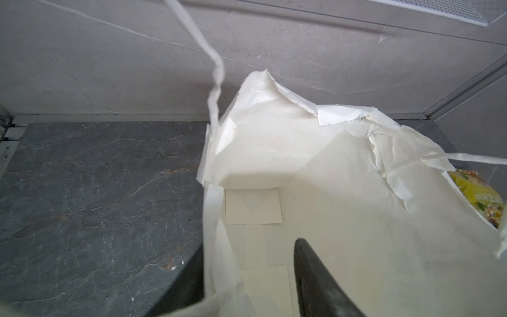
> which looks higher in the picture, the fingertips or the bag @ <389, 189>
the bag @ <389, 189>
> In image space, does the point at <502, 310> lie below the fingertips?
yes
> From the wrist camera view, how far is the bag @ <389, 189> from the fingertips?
14.2 centimetres
